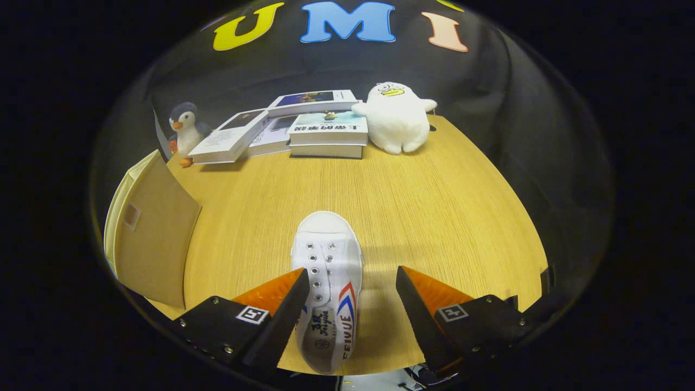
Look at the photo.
What is the depth value of the spot at (424,113)?
[A] 334 mm
[B] 689 mm
-> [A] 334 mm
From this vantage point, how far off is the white shoe at (327,282)?
[A] 105 mm
[B] 167 mm
-> [B] 167 mm
Would you say the wooden table at (434,206) or the spot at (361,77) is farther from the camera?
[A] the spot at (361,77)
[B] the wooden table at (434,206)
-> [A] the spot at (361,77)
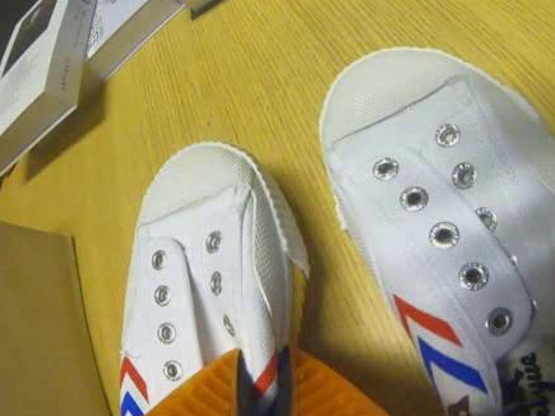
What is the depth value of the spot at (248,68)?
[A] 161 mm
[B] 266 mm
-> [B] 266 mm
From this vantage point, how far off is the spot at (204,54)?
[A] 434 mm
[B] 297 mm
-> [B] 297 mm
Would you say the spot at (493,55) or the spot at (180,83) is farther from the camera?
[A] the spot at (180,83)
[B] the spot at (493,55)
-> [A] the spot at (180,83)
